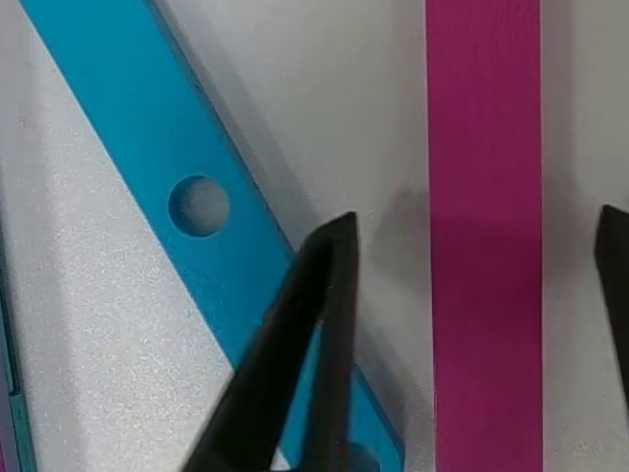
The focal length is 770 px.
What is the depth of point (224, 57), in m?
0.13
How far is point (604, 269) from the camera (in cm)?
11.9
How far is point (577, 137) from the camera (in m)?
0.13
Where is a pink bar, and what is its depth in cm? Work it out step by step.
Pixel: (504, 102)
Endpoints: (429, 194), (540, 192)
Size in pixels = sqrt((540 - 429)^2 + (194 - 192)^2) = 111 px
Physical size ≈ 1.7 cm
Distance from the camera = focal length * physical size / size in pixels = 770 * 1.7 / 111 = 11.8 cm
